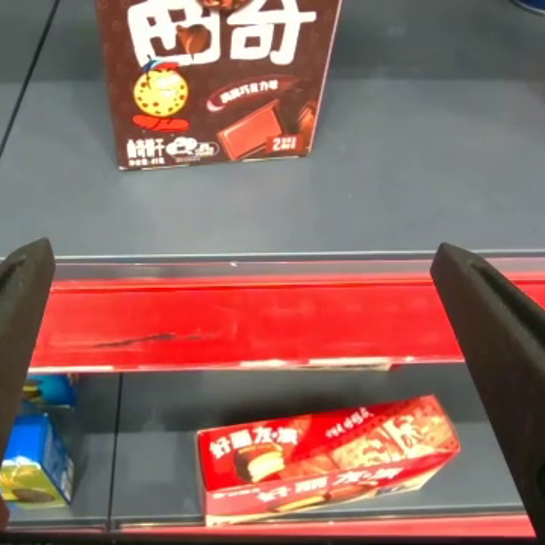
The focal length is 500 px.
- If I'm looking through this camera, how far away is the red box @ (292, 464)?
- 18.0 in
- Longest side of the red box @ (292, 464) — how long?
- 9.7 in
